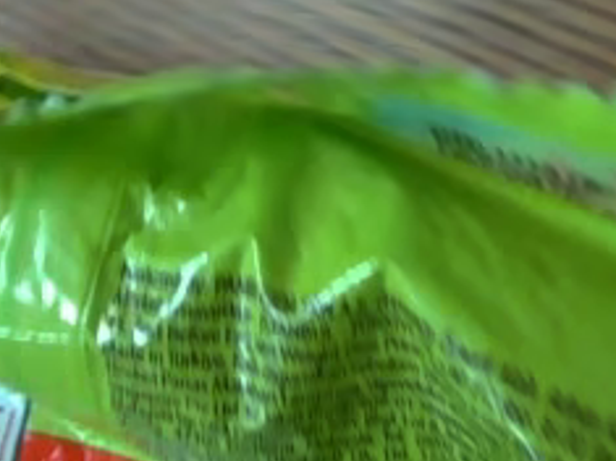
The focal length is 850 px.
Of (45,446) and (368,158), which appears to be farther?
(45,446)

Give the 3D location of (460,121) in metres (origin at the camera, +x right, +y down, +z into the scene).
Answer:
(0.016, -0.011, 0.086)

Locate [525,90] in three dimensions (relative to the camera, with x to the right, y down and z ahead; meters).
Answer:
(0.023, -0.015, 0.087)

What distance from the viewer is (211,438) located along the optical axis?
0.287 feet

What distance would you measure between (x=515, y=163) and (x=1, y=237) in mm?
52

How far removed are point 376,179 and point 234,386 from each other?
25 millimetres

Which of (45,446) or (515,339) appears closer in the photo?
(515,339)

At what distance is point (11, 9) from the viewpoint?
120 millimetres

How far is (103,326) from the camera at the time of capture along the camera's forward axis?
0.281 ft

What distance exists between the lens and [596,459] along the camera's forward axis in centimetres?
7.8

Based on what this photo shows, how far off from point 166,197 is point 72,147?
0.035 ft

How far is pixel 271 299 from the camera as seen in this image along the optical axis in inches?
3.21

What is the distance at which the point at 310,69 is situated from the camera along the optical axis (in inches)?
3.89

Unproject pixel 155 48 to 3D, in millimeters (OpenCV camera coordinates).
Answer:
(-19, -23, 110)

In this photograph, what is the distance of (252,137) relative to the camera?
0.087m

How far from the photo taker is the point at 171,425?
0.288 feet

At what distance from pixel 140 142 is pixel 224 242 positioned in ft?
0.045

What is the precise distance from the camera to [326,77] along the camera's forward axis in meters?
0.095

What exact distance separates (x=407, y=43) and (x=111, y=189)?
0.035 m

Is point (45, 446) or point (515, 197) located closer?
point (515, 197)
